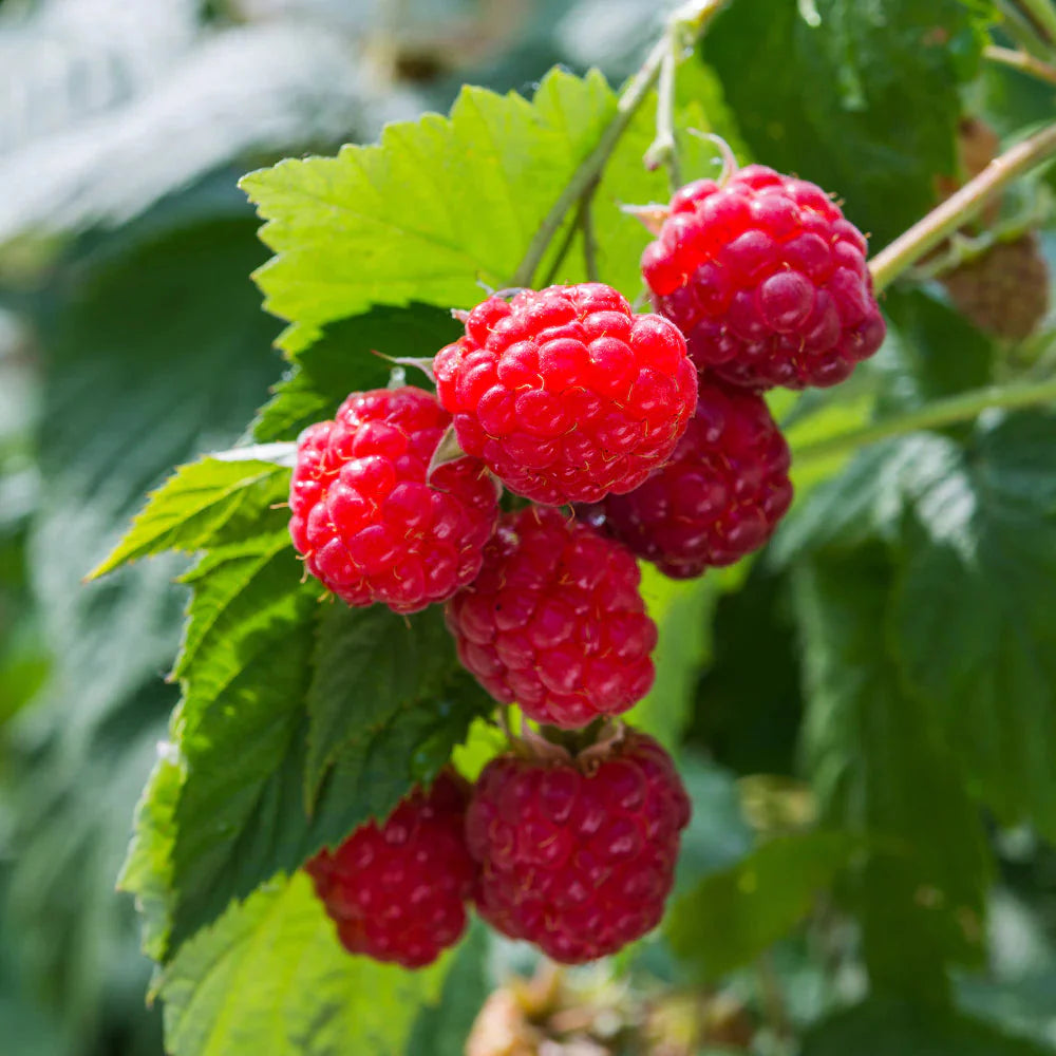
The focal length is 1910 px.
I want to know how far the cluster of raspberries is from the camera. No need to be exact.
16 centimetres.
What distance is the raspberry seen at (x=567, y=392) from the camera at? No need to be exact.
15 centimetres.
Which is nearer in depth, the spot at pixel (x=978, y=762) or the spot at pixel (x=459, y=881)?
The spot at pixel (x=459, y=881).
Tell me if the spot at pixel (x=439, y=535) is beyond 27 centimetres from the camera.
Nope.
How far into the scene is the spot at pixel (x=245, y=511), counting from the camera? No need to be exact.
17 centimetres.
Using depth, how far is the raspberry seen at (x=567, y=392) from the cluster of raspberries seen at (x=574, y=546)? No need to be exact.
2 centimetres.
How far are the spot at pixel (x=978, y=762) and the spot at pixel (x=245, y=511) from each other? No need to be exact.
9 centimetres.
